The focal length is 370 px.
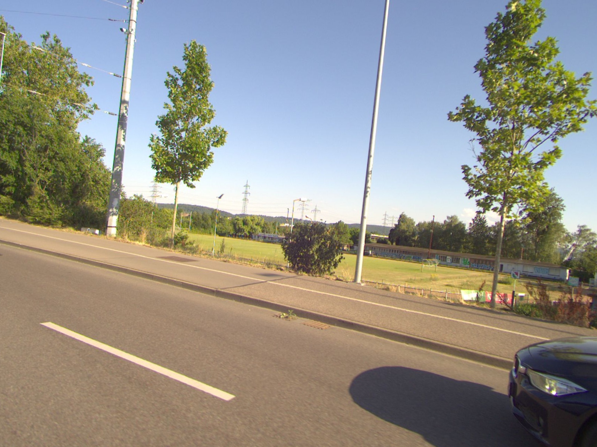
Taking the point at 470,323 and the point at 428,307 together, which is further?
the point at 428,307

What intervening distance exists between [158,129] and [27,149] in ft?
45.9

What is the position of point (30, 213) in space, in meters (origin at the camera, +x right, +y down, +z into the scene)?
(-15.15, -0.52, 20.54)

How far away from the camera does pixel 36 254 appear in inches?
429

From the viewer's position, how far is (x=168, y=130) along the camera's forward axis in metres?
16.4

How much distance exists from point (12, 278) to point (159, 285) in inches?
109

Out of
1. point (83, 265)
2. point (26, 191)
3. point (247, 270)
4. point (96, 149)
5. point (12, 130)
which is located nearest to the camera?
point (83, 265)

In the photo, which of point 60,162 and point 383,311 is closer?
point 383,311

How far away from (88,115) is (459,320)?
3234cm

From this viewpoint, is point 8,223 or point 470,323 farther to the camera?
point 8,223

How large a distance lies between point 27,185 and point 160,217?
8502 millimetres

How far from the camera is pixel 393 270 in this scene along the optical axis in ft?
224

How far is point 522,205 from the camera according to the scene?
419 inches

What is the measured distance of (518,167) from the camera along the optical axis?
31.6 ft

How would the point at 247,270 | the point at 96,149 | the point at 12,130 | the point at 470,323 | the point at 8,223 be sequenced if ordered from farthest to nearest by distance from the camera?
1. the point at 96,149
2. the point at 12,130
3. the point at 8,223
4. the point at 247,270
5. the point at 470,323

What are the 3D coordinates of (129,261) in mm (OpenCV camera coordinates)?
(-5083, 1100, 10920)

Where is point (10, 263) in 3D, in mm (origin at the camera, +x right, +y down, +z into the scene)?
(-6937, 928, 8699)

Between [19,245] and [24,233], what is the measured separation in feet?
13.4

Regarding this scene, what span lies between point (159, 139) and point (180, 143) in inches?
61.4

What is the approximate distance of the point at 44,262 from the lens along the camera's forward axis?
9.58 m

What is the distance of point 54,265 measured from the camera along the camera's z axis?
920 centimetres

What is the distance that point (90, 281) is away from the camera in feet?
25.6

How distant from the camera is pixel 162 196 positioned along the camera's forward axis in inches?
1415
